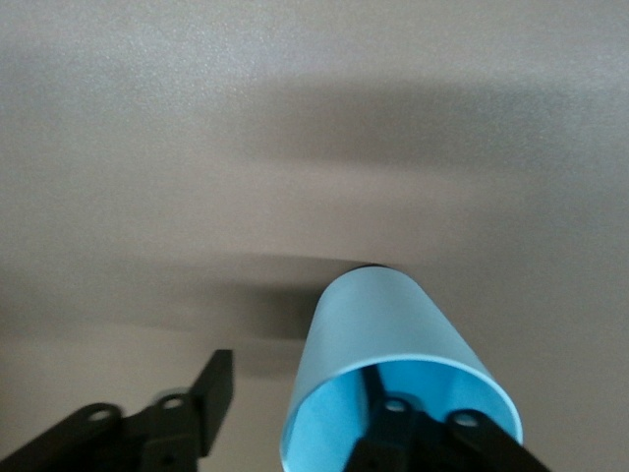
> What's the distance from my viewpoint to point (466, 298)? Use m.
0.194 m.
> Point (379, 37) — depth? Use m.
0.151 m.
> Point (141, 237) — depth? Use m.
0.184 m.
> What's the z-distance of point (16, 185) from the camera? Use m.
0.176 m.
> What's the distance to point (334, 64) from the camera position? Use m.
0.155 m.
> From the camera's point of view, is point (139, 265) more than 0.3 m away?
No.
